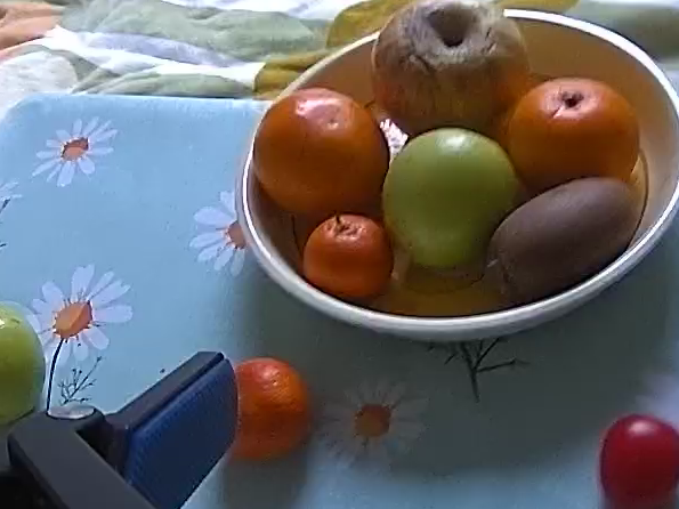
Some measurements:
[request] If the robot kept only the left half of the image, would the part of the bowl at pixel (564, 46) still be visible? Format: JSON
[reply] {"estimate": "no"}
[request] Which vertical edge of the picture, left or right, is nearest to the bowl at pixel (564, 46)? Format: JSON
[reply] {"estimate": "right"}
